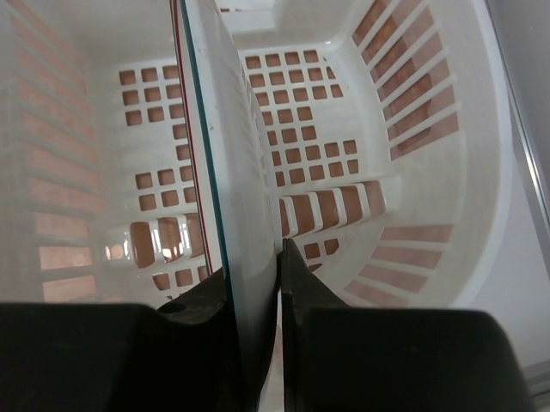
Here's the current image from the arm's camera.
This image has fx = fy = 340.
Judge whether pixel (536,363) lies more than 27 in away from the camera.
no
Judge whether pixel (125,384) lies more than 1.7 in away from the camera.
no
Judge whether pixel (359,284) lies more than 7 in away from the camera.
yes
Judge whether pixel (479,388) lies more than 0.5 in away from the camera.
yes
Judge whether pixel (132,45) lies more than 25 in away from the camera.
no
